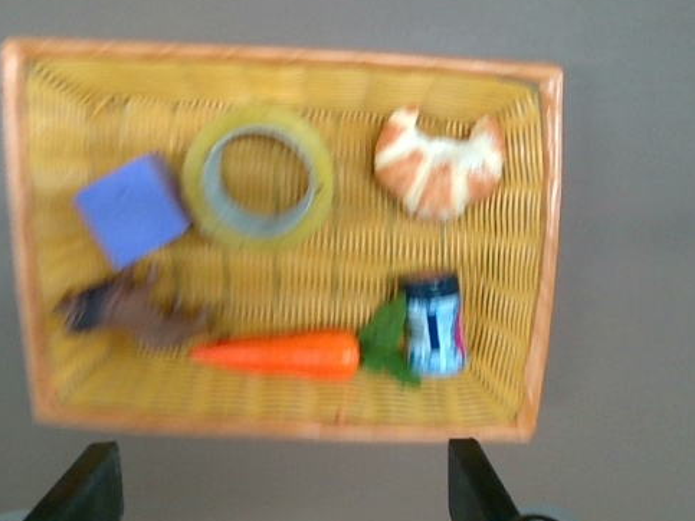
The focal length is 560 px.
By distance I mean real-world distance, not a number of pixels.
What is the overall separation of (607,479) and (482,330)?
0.201 metres

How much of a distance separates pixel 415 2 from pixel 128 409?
1.270 ft

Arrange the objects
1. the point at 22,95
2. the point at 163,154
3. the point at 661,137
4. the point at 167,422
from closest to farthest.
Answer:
the point at 22,95, the point at 167,422, the point at 163,154, the point at 661,137

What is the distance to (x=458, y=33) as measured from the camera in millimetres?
446

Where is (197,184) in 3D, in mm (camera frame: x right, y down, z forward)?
(-112, -57, 410)

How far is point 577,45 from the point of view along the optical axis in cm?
45.4

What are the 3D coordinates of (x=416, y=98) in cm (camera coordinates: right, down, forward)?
(5.3, -12.5, 43.0)

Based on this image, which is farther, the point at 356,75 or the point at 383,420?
the point at 383,420

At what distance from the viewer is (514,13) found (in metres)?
0.446

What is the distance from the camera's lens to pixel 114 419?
0.407m

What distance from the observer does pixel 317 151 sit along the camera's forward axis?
40.8 centimetres

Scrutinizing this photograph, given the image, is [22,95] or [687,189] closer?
[22,95]

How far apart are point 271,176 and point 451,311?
18.4 cm

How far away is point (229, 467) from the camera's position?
503 millimetres

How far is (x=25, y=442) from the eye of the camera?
488 millimetres

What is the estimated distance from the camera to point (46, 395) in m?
0.406

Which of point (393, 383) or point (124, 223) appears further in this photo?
point (393, 383)

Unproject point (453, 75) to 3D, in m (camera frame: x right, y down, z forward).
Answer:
(0.076, -0.133, 0.400)

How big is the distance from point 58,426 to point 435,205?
382mm

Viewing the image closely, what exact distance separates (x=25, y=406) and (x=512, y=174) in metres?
0.463

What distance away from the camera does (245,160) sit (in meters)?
0.458

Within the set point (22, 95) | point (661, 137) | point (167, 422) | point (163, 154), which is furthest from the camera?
point (661, 137)

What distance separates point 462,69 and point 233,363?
287 millimetres
